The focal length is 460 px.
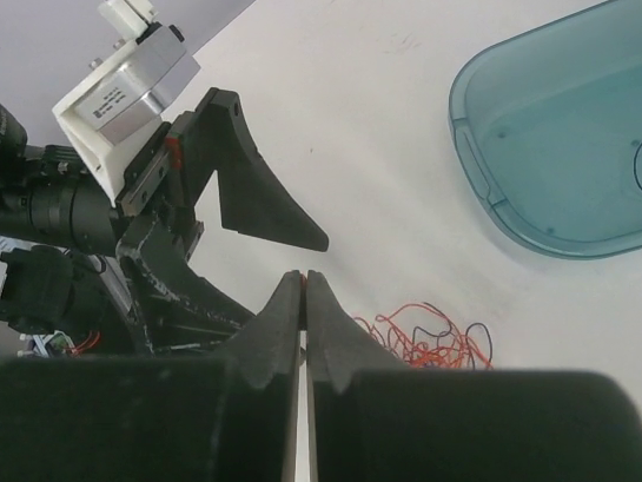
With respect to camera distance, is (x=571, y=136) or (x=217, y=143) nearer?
(x=217, y=143)

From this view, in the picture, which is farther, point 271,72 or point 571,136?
point 271,72

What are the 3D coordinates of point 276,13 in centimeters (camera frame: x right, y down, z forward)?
(-7.1, -36.1, 71.7)

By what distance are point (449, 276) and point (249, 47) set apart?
1.531 ft

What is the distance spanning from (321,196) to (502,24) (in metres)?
0.333

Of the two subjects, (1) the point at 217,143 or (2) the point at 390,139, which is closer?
(1) the point at 217,143

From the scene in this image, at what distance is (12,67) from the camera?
619mm

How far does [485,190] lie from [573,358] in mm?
180

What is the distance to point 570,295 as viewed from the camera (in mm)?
463

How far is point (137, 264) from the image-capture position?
19.0 centimetres

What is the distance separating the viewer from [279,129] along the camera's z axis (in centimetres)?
62.8

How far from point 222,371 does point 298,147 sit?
1.938 ft

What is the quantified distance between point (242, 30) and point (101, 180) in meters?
0.610

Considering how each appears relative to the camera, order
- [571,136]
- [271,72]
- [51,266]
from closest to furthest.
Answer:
[51,266], [571,136], [271,72]

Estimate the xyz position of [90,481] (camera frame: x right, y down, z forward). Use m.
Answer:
(-0.015, 0.015, 0.028)

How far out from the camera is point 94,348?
562mm

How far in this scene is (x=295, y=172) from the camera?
59.6cm

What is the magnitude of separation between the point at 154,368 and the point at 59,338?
65.7cm

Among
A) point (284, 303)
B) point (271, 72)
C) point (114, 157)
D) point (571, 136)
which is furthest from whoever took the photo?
point (271, 72)

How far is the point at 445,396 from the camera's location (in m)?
0.032

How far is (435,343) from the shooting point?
1.565 feet

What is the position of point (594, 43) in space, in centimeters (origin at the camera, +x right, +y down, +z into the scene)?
(30.0, -21.8, 50.6)

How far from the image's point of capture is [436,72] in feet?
1.970
